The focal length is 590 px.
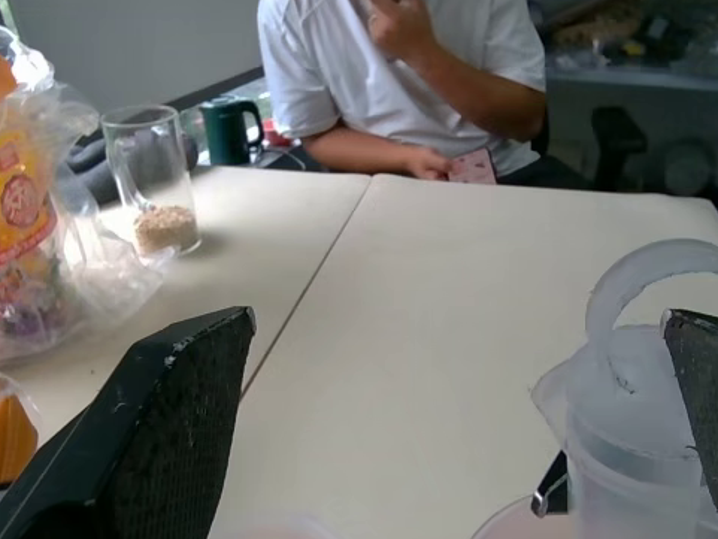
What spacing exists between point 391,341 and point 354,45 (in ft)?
2.212

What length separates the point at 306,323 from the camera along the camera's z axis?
452 mm

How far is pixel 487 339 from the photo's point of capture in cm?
42.4

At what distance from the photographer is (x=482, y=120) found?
97.9 centimetres

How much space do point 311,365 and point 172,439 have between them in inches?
13.43

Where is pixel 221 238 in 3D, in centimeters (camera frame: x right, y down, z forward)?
(-13.1, -2.9, 57.8)

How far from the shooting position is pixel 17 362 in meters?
0.412

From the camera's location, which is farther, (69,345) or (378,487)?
(69,345)

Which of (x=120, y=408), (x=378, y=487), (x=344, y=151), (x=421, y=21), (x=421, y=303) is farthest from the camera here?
(x=344, y=151)

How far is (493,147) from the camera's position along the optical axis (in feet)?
3.420

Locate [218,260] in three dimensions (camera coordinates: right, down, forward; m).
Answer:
(-0.125, -0.007, 0.540)

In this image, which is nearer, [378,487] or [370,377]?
[378,487]

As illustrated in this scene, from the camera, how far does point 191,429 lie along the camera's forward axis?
2.99 inches

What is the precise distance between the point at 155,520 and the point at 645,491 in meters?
0.085

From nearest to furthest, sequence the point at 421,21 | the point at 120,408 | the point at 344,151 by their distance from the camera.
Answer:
the point at 120,408
the point at 421,21
the point at 344,151

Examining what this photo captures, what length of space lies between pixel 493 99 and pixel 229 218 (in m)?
0.536

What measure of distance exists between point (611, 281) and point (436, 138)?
3.077 ft

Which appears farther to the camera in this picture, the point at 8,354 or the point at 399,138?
the point at 399,138

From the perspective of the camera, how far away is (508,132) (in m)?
1.005

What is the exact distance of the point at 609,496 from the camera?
11.0 cm

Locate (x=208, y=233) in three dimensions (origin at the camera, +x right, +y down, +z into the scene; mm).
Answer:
(-146, -34, 588)

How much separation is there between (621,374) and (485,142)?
3.174ft

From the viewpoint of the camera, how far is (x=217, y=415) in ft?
0.278
